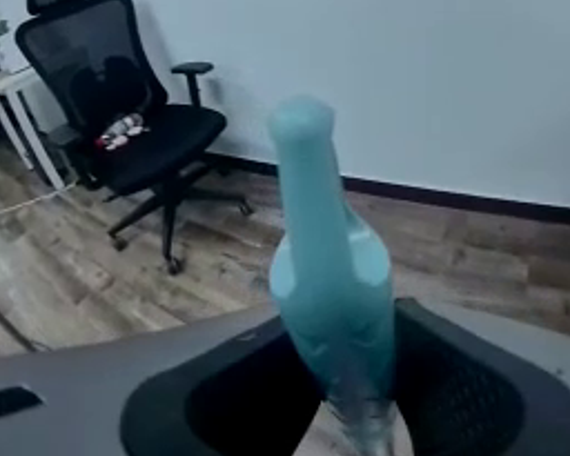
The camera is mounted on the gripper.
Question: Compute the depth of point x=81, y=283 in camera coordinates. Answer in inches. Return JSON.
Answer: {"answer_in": 58.9}

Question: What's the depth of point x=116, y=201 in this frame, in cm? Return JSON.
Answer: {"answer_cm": 191.1}

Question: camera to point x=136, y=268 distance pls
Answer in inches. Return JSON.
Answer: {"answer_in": 58.6}

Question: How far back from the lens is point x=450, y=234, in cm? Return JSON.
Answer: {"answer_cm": 116.0}

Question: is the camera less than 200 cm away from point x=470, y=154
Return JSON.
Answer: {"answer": true}

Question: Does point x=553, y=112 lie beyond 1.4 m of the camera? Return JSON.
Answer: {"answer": false}

